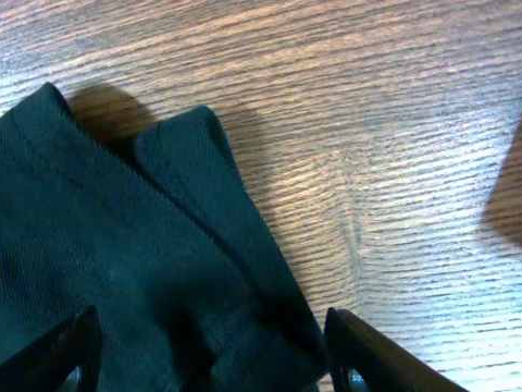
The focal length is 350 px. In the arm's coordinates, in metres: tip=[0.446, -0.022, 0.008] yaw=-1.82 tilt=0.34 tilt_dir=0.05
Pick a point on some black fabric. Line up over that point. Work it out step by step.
Black fabric: at (39, 229)
Going straight down, the gripper lands at: (223, 308)
Offset right in the image ≈ -0.058 m
Offset up in the image ≈ 0.022 m
Image right, in the arm's axes = (cos(yaw), sin(yaw)) = (cos(-1.82), sin(-1.82)) = (-0.247, -0.969)
Image up, in the arm's axes = (-sin(yaw), cos(yaw)) = (0.969, -0.247)
Move = offset right × image right + offset up × image up = -0.058 × (-0.247, -0.969) + 0.022 × (0.969, -0.247) = (0.036, 0.051) m
New position = tip + move = (0.446, -0.022) + (0.036, 0.051) = (0.482, 0.029) m
Length of the move = √(0.036² + 0.051²) = 0.062 m
Lined up before the move (within 0.02 m)? 0.062 ≥ 0.02, so no
